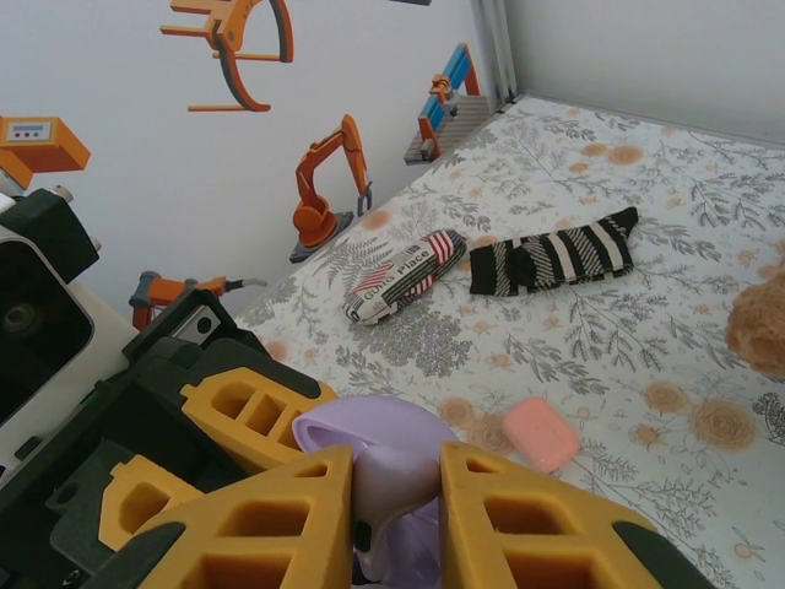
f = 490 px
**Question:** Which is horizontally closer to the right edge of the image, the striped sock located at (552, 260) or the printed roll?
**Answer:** the striped sock

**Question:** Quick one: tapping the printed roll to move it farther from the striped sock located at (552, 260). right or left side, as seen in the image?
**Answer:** right

